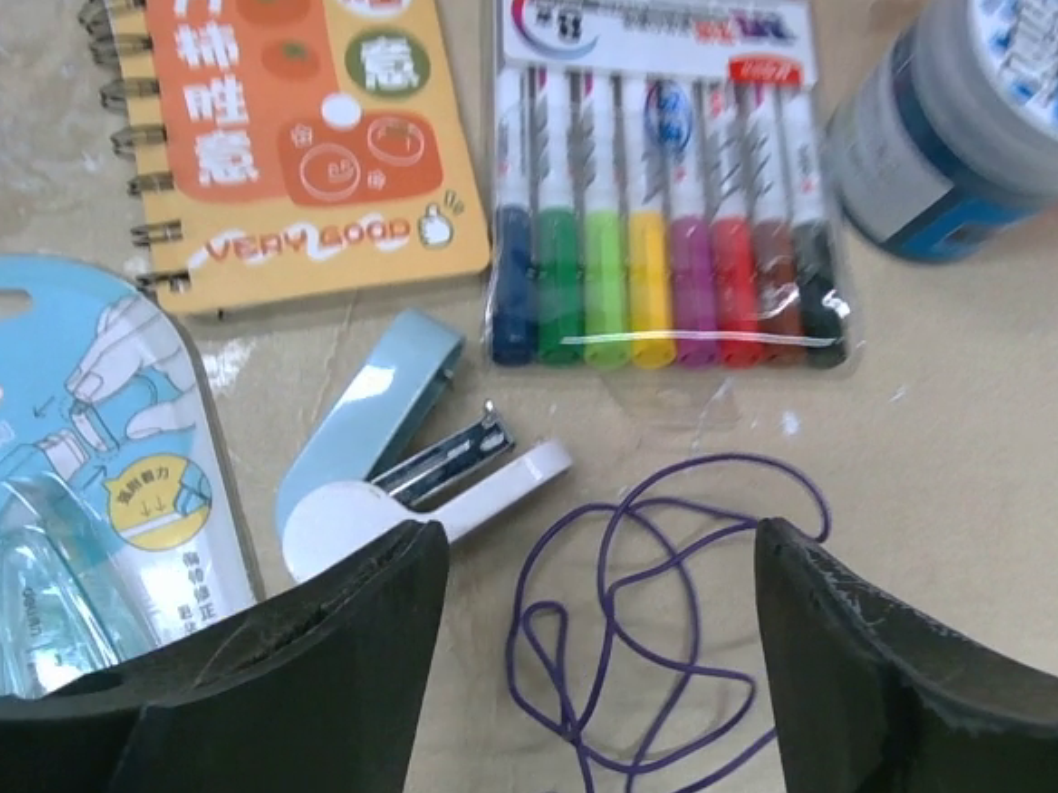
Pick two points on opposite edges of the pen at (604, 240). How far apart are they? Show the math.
Actual span ≈ 8.3 cm
Edges: (602, 76), (607, 368)
Span in pixels = √((607 − 602)² + (368 − 76)²) = 292 px
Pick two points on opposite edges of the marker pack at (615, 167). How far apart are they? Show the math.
Actual span ≈ 9.5 cm
Edges: (493, 167), (821, 167)
Span in pixels = 821 − 493 = 328 px
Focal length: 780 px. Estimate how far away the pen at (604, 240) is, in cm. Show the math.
Distance = focal length × actual span ÷ span in pixels = 780 × 8.3 ÷ 292 = 22.2 cm
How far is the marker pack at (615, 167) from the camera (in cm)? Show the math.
Distance = focal length × actual span ÷ span in pixels = 780 × 9.5 ÷ 328 = 22.6 cm
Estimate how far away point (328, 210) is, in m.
0.19
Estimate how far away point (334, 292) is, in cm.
19.2
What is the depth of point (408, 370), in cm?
18.0
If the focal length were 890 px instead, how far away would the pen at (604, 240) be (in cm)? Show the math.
Distance = focal length × actual span ÷ span in pixels = 890 × 8.3 ÷ 292 = 25.3 cm
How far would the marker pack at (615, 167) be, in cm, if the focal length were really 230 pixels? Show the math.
Distance = focal length × actual span ÷ span in pixels = 230 × 9.5 ÷ 328 = 6.7 cm
